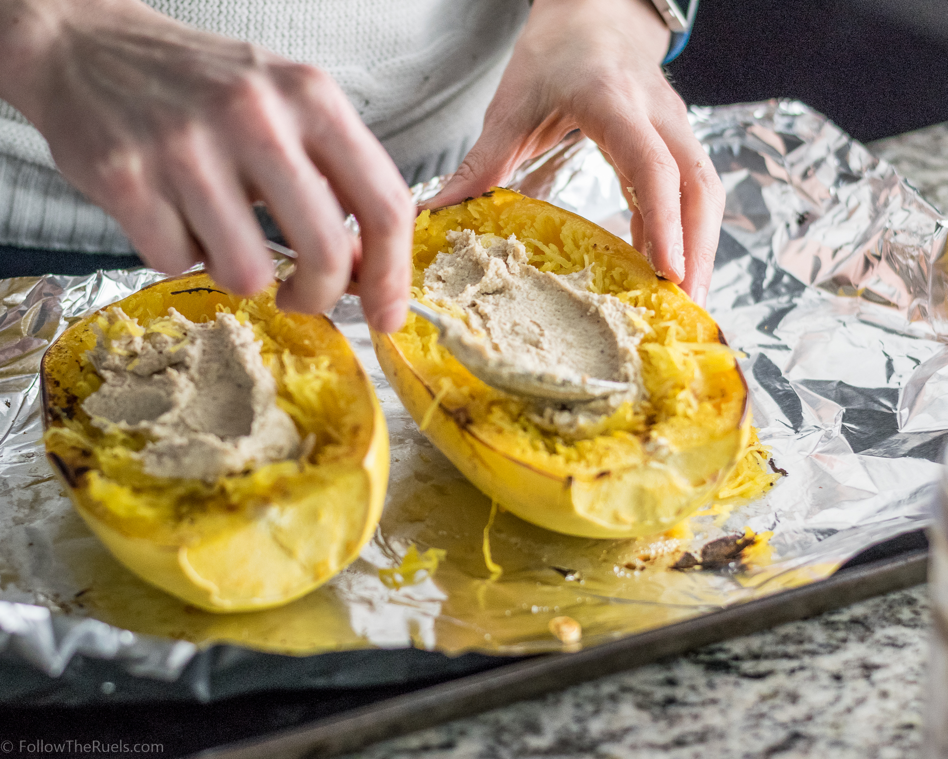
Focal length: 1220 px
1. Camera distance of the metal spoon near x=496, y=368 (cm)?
It's 45.4 cm away.
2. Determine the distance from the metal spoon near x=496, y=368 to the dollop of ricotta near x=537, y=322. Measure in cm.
Roughly 4.9 cm in a straight line.
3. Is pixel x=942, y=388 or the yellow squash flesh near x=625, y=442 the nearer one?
The yellow squash flesh near x=625, y=442 is closer.
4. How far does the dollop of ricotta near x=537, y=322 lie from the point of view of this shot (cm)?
Looks like 49.6 cm.
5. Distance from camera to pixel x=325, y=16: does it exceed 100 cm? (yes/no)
no
